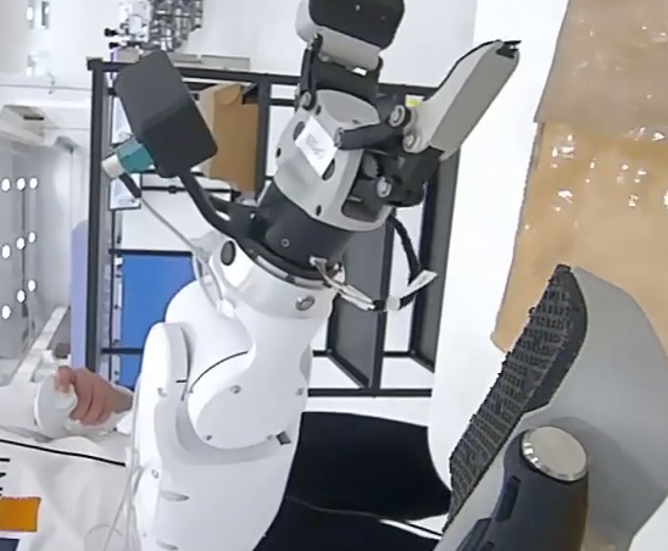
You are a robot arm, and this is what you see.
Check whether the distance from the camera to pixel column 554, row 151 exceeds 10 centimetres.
Yep

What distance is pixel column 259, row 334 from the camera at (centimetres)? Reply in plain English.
Pixel column 259, row 334 is at a depth of 34.4 centimetres.

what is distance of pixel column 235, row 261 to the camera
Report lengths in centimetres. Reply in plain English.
Along the camera's viewing axis, pixel column 235, row 261 is 33.6 centimetres out.

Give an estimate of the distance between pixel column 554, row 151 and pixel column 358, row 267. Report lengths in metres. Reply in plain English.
Measured point to point, pixel column 554, row 151 and pixel column 358, row 267 are 1.375 metres apart.

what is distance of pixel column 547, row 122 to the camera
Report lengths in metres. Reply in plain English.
The distance from the camera to pixel column 547, row 122 is 0.239 metres.

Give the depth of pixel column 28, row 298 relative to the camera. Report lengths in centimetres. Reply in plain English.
The estimated depth of pixel column 28, row 298 from the camera is 602.8 centimetres.

